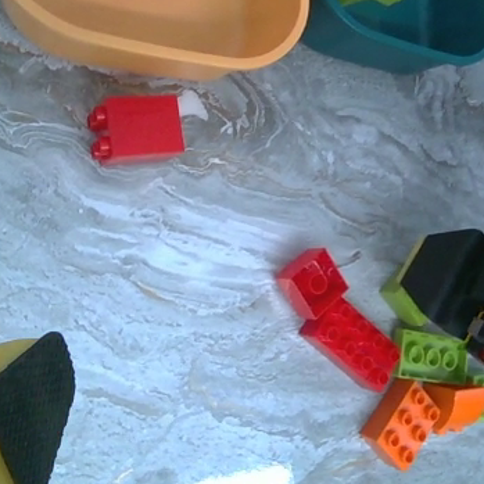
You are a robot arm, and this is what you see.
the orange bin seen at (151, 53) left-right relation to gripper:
left
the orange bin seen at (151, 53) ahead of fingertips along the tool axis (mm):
184
